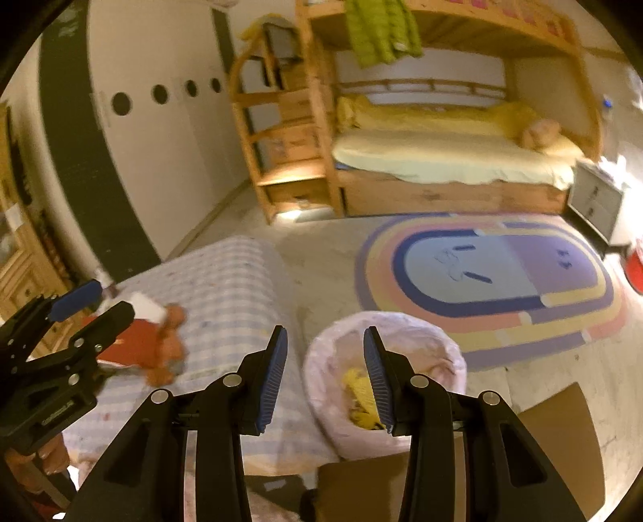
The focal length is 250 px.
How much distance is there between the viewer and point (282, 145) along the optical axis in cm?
149.3

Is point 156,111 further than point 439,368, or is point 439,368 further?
point 156,111

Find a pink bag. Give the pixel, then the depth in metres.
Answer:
[326,373], 0.424 metres

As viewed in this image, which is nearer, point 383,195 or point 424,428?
point 424,428

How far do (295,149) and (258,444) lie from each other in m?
1.65

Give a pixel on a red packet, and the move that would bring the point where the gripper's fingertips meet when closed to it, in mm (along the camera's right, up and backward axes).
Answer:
[133,345], offset (-264, -63, -126)

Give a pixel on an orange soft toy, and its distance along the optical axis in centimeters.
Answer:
[169,341], 29.7 centimeters

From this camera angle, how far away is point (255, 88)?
206.3 centimetres

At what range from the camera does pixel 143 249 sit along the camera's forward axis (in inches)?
46.34

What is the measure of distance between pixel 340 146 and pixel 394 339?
3.440 ft

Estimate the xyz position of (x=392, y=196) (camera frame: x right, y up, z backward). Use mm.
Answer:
(358, 411, -1245)

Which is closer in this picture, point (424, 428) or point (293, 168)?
point (424, 428)

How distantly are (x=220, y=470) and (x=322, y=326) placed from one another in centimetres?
80.9

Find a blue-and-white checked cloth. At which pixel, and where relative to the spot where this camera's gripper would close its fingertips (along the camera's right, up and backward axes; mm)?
(225, 289), offset (-168, 9, -266)

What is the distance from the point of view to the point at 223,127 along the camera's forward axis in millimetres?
1844

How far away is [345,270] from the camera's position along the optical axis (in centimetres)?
104.5

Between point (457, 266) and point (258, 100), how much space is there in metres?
1.50

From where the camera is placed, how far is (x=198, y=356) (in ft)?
0.95

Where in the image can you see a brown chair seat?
(555, 434)

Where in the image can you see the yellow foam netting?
[362, 394]

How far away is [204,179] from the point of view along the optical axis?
5.595 ft

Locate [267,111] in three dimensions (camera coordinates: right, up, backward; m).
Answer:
(-0.632, 1.776, -2.242)

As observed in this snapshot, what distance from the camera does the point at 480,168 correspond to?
1.02 metres
